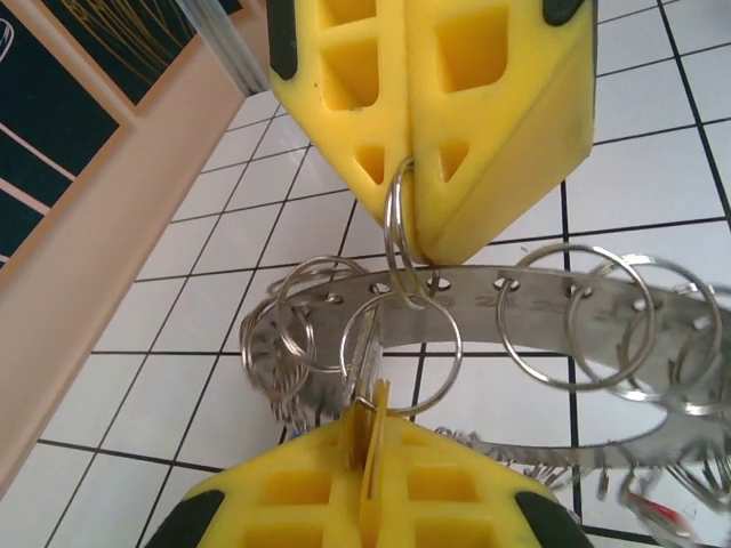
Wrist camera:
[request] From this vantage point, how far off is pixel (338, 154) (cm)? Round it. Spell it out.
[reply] Seven centimetres.
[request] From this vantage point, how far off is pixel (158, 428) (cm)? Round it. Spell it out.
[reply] Forty centimetres.
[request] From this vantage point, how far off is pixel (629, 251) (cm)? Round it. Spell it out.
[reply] Thirty-one centimetres.
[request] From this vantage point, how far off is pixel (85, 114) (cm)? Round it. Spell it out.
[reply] Fifty-seven centimetres.
